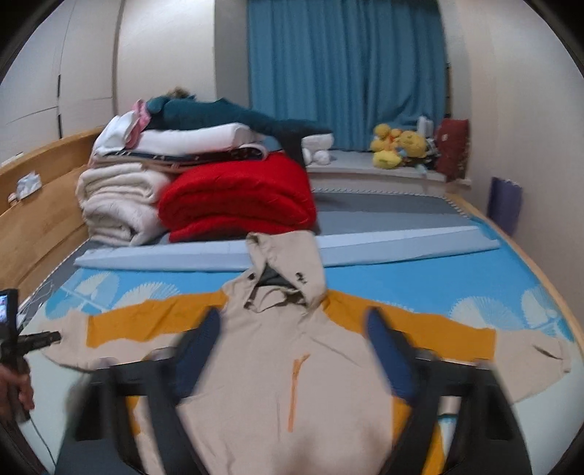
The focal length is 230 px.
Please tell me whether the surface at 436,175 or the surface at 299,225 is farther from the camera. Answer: surface at 436,175
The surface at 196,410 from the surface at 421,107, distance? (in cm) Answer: 219
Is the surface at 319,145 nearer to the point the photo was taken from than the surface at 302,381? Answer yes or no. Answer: no
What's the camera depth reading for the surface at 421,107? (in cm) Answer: 138
